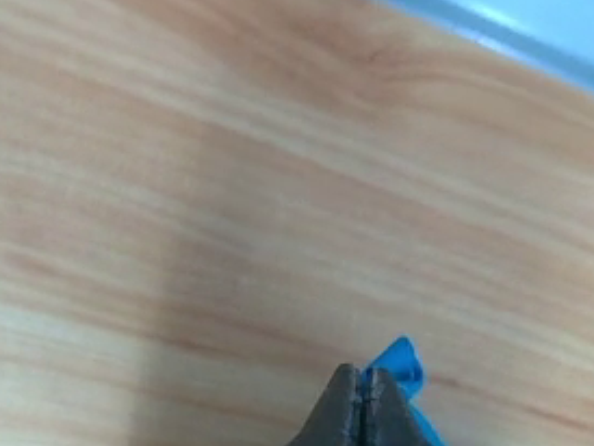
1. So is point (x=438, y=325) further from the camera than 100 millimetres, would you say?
yes
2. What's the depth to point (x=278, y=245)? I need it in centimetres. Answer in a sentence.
In this image, the depth of point (x=278, y=245) is roughly 22 centimetres.
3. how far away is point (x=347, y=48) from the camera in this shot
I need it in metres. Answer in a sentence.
Measured from the camera, point (x=347, y=48) is 0.23 metres away.
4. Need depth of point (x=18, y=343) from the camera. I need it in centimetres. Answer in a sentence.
Measured from the camera, point (x=18, y=343) is 21 centimetres away.
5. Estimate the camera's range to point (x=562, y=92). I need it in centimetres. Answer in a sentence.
Seen from the camera, point (x=562, y=92) lies at a depth of 24 centimetres.
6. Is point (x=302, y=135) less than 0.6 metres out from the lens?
yes
